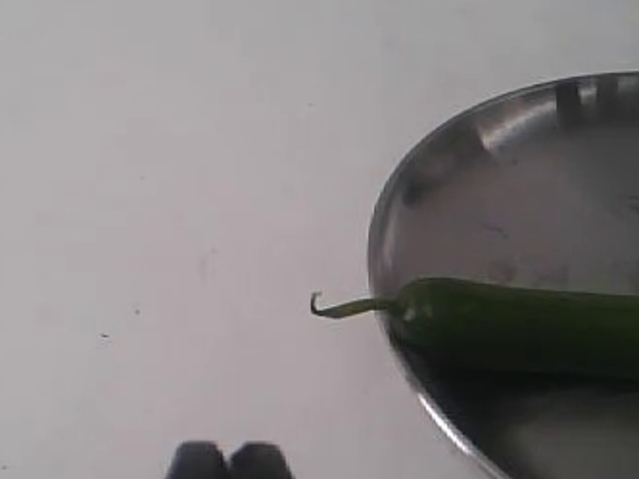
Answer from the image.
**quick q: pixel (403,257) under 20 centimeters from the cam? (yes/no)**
no

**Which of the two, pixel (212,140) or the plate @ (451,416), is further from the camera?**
pixel (212,140)

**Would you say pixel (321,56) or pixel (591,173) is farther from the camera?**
pixel (321,56)

